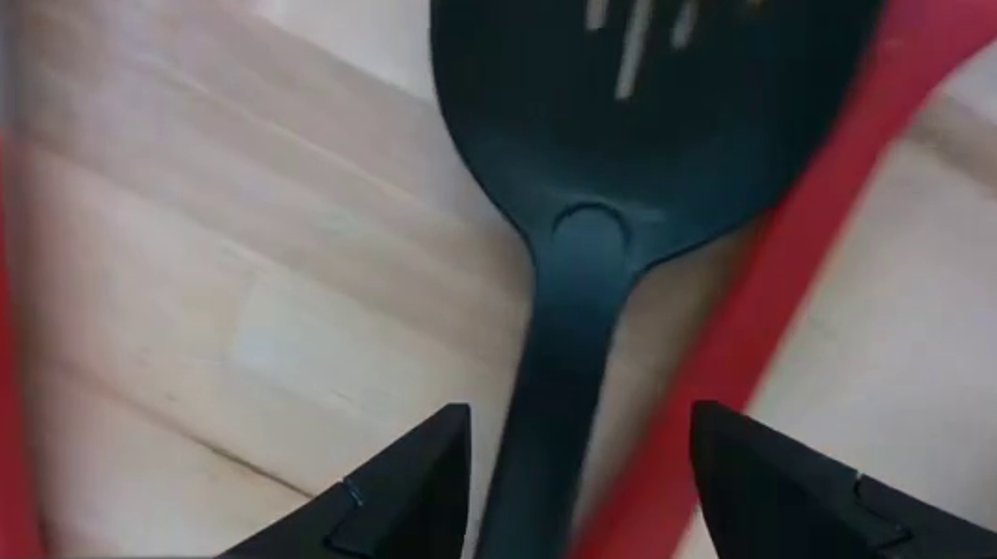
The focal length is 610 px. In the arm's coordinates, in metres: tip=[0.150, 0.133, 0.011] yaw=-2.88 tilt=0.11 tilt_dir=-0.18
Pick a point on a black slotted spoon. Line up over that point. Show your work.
Black slotted spoon: pixel (586, 278)
Spot straight below the gripper: (595, 412)
Error right in the picture ≈ -0.002 m
Error up in the picture ≈ 0.026 m
Picture right, in the arm's axes = (cos(yaw), sin(yaw)) = (cos(-2.88), sin(-2.88)) = (-0.966, -0.259)
Picture up, in the arm's axes = (-sin(yaw), cos(yaw)) = (0.259, -0.966)
Move = error right * picture right + error up * picture up = -0.002 * (-0.966, -0.259) + 0.026 * (0.259, -0.966) = (0.009, -0.025) m
Goal = tip + move = (0.150, 0.133) + (0.009, -0.025) = (0.159, 0.108) m
Length of the move = sqrt(0.009^2 + (-0.025)^2) = 0.027 m
Lined up before the move (within 0.02 m)? 0.027 >= 0.02, so no
